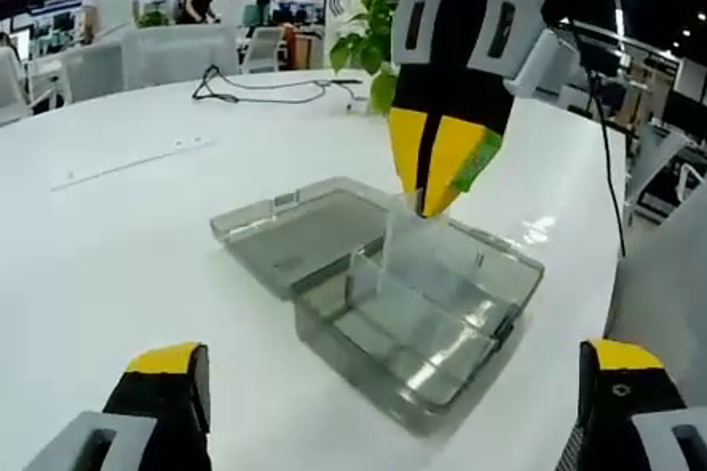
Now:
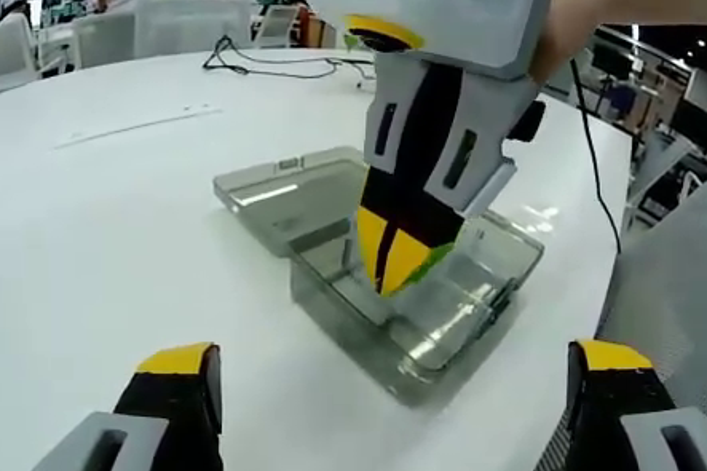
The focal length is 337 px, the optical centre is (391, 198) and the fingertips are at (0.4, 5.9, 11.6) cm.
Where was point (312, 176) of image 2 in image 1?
[308, 209]
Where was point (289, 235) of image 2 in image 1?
[291, 277]
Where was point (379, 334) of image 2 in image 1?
[384, 370]
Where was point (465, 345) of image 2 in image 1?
[470, 376]
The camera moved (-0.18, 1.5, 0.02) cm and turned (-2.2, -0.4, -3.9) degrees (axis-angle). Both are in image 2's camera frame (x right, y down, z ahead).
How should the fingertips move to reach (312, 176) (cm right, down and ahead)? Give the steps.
Match in image 1: (308, 209)
Lens distortion: too large to triangulate
Depth by eye ≈ 31.1 cm
Right of the camera ≈ -7.5 cm
Down from the camera ≈ -2.1 cm
From the fingertips = (right, down, depth) - fingertips = (-7.5, -2.1, 31.1) - (0.4, 5.9, 11.6) = (-7.9, -8.0, 19.5) cm
Between the fingers? no
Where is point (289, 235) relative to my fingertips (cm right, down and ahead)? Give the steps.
Match in image 1: (291, 277)
Lens distortion: too large to triangulate
Depth by eye ≈ 22.5 cm
Right of the camera ≈ -7.1 cm
Down from the camera ≈ 2.5 cm
From the fingertips = (right, down, depth) - fingertips = (-7.1, 2.5, 22.5) - (0.4, 5.9, 11.6) = (-7.5, -3.4, 10.9) cm
Between the fingers? no
